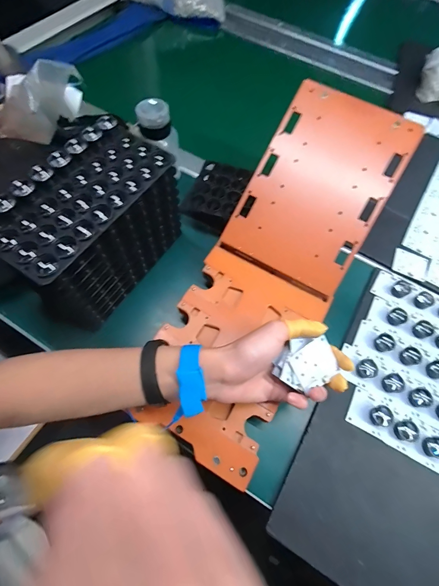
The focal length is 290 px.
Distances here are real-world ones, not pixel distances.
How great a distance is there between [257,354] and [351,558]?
232mm

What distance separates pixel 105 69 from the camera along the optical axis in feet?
2.189

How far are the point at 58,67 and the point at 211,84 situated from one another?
1.670ft

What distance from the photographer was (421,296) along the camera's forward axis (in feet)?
1.311

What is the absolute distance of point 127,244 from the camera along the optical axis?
0.341 meters

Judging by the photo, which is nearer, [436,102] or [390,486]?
[390,486]

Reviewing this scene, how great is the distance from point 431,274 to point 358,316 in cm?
13.9

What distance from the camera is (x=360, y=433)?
1.108ft

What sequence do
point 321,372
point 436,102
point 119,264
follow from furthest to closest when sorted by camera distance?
point 436,102
point 119,264
point 321,372

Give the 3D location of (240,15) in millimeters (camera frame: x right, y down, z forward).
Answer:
(53, -685, 721)

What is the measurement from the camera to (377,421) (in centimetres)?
33.8

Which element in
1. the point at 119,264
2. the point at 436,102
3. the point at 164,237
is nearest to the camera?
the point at 119,264

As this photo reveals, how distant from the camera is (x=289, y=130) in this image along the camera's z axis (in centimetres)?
37.6

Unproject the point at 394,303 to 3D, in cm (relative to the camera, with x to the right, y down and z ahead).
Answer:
(24.4, 1.4, 40.6)

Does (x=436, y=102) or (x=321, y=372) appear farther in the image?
(x=436, y=102)

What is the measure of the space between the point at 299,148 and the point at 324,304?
7.92 inches

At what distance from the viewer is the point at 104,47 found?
648 millimetres

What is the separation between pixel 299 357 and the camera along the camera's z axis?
28.8 cm

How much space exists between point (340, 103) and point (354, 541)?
0.495m

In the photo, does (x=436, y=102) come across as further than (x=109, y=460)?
Yes

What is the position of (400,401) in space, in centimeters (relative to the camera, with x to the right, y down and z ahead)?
(21.8, 13.1, 35.1)

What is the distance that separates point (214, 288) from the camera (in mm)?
377

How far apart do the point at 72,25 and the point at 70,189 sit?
0.680 meters
